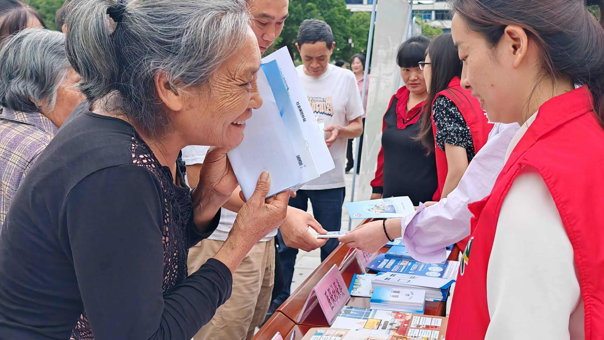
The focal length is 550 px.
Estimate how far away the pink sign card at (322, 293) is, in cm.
175.6
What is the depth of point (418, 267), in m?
2.143
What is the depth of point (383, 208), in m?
2.123
